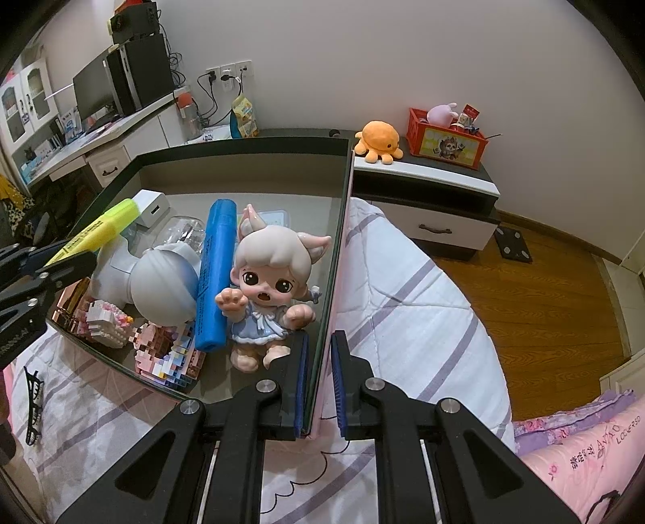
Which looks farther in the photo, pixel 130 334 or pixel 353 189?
pixel 353 189

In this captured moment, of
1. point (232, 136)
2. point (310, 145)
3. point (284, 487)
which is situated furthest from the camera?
point (232, 136)

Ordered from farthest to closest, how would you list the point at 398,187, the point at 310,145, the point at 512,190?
the point at 512,190, the point at 398,187, the point at 310,145

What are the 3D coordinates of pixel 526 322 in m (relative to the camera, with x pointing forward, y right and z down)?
(0.846, 0.987, 0.219)

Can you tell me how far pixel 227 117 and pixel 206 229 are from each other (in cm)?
122.5

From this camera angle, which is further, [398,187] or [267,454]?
[398,187]

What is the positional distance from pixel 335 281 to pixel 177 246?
0.315 ft

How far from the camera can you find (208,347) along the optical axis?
111 millimetres

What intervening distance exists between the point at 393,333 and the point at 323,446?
8.4 cm

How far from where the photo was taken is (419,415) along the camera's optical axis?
0.066 m

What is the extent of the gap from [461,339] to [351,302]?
0.276ft

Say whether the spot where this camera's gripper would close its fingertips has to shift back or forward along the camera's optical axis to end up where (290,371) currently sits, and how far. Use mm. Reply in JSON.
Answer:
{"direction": "back", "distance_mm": 43}

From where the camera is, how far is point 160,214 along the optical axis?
0.773 feet

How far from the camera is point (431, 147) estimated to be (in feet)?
2.737

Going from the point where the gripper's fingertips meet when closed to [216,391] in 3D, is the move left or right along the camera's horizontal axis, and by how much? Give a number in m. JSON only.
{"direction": "left", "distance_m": 0.064}

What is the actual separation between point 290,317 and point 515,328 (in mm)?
1179

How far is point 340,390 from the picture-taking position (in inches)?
3.08

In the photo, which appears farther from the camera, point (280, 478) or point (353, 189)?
point (353, 189)

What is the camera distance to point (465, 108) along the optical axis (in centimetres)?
79.1

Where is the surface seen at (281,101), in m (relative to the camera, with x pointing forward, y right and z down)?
(0.949, -0.165, -0.819)

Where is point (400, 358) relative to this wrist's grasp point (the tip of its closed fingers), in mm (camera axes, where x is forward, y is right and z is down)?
(16, 52, 15)

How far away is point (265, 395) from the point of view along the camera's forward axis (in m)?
0.072

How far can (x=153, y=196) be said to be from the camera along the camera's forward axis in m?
0.223

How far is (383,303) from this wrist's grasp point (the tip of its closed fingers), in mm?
62

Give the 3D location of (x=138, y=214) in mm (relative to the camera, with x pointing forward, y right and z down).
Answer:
(187, -170, -59)

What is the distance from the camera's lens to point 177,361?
12.5 centimetres

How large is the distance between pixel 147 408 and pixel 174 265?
0.109m
